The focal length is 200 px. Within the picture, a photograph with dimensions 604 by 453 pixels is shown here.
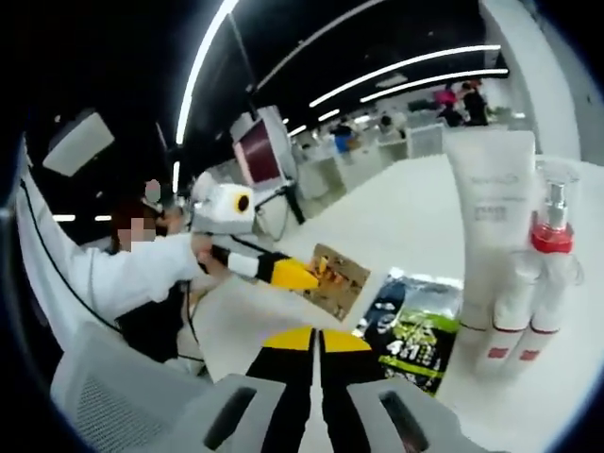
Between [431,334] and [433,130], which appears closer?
[431,334]

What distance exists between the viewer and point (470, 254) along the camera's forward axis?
105 millimetres

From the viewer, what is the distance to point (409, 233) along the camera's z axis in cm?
35.6

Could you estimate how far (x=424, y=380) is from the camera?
124 millimetres

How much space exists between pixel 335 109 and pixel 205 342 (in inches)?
196.43

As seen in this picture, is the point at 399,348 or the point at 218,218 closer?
the point at 399,348

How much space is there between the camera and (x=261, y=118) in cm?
55.3

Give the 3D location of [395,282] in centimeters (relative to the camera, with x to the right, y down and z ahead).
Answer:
(11.3, 6.5, 25.7)

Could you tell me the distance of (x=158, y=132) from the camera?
90.0cm

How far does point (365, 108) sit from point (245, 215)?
481.0 cm

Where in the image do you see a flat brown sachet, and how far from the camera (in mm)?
(335, 276), 196 mm

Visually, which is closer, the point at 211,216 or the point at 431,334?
the point at 431,334

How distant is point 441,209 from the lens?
382mm

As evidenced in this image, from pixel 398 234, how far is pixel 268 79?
392.9 cm

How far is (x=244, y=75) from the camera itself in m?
0.377

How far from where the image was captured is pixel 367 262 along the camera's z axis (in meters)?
0.329

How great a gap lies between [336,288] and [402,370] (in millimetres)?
110

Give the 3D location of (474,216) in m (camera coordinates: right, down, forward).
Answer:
(0.096, -0.011, 0.092)

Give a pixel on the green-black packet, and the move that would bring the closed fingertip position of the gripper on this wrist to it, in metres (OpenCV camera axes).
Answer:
[414, 335], offset (0.095, 0.050, 0.045)
